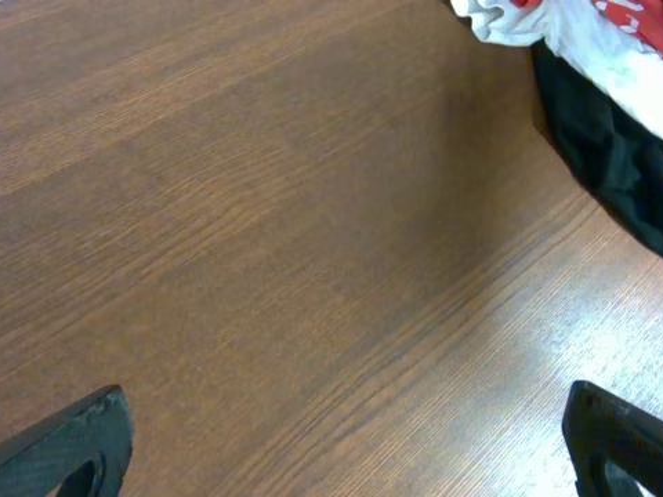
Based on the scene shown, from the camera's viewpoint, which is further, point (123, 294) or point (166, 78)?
point (166, 78)

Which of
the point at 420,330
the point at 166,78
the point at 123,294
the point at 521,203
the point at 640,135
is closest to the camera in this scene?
the point at 123,294

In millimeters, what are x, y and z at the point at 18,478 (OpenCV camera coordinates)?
(-45, 33, 67)

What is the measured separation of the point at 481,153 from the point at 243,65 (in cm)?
22.0

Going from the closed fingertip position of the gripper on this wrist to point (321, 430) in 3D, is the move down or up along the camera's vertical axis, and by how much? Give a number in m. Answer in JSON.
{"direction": "down", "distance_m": 0.086}

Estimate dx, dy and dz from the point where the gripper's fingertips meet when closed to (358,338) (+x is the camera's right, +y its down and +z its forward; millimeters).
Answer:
(16, 31, 226)

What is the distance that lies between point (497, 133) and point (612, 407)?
374 mm

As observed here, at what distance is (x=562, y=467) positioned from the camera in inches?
12.59

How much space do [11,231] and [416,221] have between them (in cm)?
28.4

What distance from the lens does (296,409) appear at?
29.7 cm

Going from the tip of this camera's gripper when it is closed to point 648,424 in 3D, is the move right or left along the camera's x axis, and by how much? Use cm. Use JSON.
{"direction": "right", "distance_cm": 4.8}

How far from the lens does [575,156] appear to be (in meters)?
0.412

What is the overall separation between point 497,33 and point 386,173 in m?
0.212

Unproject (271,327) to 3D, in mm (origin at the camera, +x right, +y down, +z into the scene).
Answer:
(-41, 55, 312)

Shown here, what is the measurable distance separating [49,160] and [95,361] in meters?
0.144

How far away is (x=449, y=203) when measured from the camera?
14.73 inches

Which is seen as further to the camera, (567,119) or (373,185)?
(567,119)

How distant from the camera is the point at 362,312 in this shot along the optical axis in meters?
0.328

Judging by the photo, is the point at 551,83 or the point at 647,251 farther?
the point at 551,83

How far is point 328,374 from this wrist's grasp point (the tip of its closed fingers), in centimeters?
22.0

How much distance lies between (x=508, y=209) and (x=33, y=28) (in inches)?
15.97

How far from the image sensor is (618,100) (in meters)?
0.425

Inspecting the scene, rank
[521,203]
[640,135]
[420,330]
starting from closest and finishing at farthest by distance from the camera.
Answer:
[420,330]
[521,203]
[640,135]

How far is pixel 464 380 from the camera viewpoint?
1.072 ft

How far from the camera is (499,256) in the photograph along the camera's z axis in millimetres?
367

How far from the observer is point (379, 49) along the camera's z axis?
41.3 cm

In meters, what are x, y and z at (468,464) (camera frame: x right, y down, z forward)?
(0.096, 0.151, 0.307)
